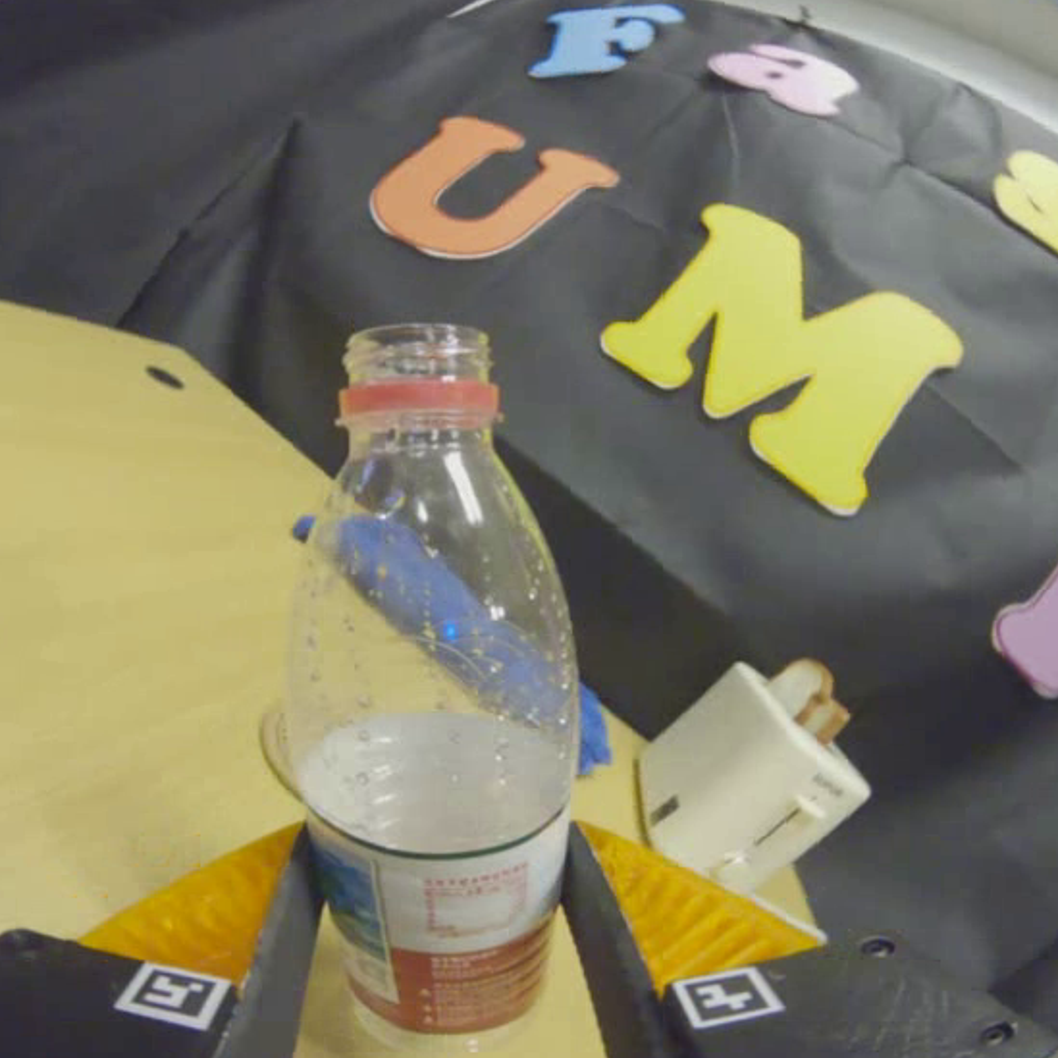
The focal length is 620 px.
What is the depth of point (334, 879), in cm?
11.5
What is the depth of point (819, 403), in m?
0.567
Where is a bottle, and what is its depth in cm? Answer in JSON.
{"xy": [434, 636], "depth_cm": 10.4}
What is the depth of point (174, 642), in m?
0.333
